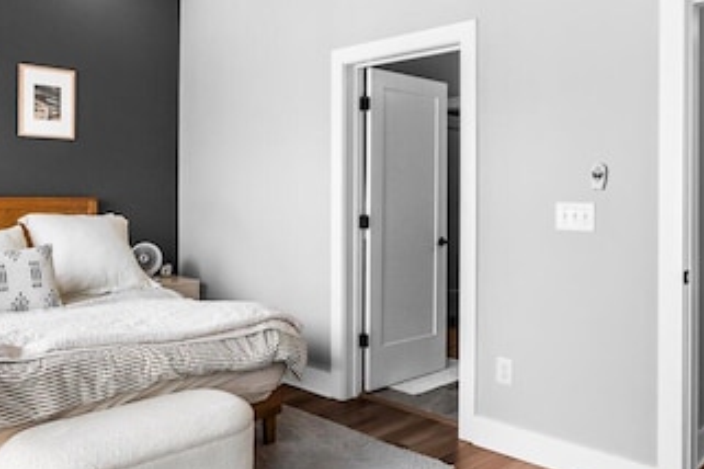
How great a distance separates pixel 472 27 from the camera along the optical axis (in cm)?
327

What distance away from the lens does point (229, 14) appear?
4537mm

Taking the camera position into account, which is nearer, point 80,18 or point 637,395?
point 637,395

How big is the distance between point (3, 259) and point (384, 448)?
197cm

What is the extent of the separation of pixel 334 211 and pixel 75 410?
77.1 inches

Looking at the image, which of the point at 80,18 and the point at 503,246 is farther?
the point at 80,18

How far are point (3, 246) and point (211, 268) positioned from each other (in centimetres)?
157

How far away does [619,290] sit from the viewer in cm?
287

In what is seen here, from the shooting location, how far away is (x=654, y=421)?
2.80 metres

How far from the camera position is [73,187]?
4440mm

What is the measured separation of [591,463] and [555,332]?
545 mm

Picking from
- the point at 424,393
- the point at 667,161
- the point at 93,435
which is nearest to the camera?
the point at 93,435

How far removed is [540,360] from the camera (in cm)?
314

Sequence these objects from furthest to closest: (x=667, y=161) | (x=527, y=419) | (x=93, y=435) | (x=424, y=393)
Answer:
(x=424, y=393) → (x=527, y=419) → (x=667, y=161) → (x=93, y=435)

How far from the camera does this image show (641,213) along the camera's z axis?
9.15ft

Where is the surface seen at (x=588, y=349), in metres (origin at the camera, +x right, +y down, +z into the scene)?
(0.98, 0.48, 2.98)

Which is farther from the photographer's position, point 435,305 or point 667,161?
point 435,305

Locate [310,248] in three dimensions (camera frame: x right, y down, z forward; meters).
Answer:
(-0.25, 0.08, 4.13)

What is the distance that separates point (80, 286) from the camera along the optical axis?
362cm

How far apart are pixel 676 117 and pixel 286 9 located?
7.89ft

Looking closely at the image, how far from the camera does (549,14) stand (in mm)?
3014

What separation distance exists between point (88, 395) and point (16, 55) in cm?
270

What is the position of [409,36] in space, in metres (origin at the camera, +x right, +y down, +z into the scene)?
(0.29, -1.02, 3.52)
